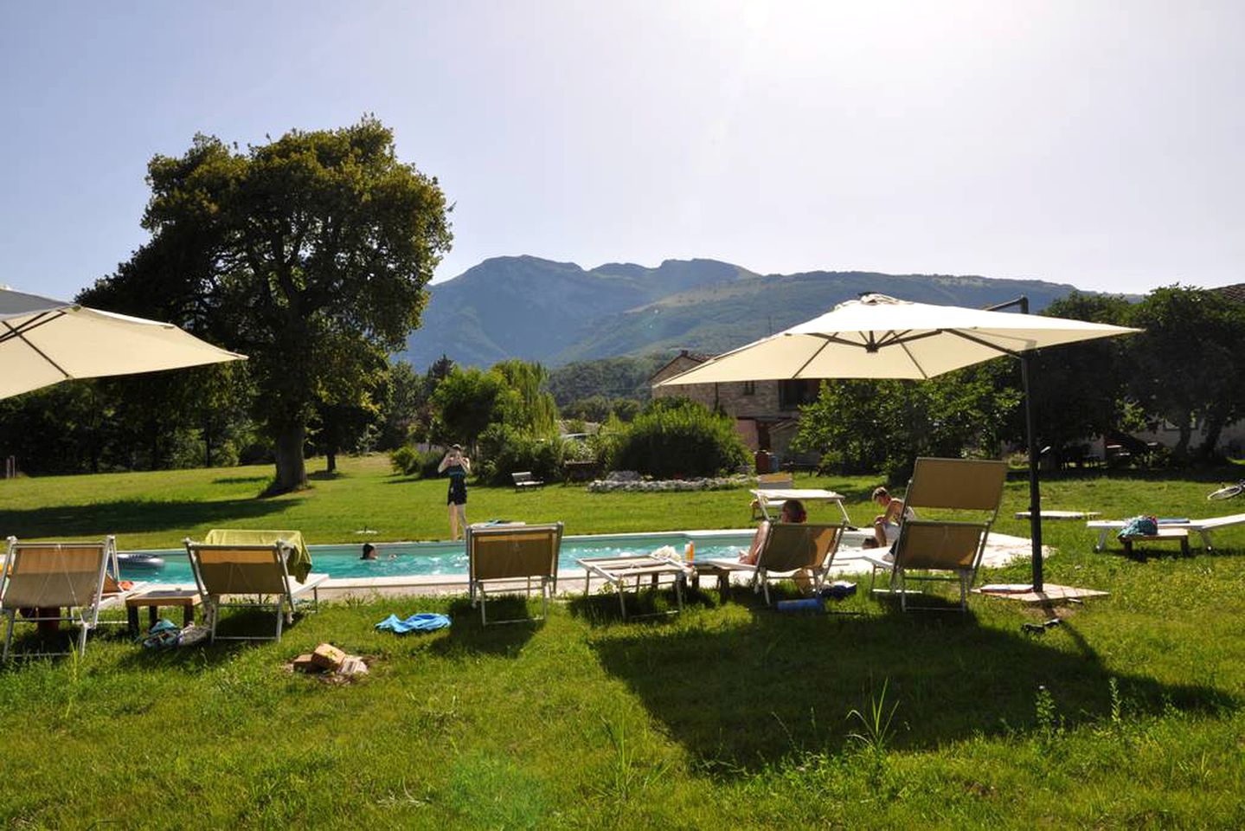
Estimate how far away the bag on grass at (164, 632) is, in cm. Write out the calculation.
Endpoints: (143, 637), (179, 637)
Actual span ≈ 26.7 cm
Span in the image = 179 - 143 = 36 px
Focal length ≈ 880 px
Distance = focal length · actual span / span in the image = 880 · 26.7 / 36 = 652.7 cm
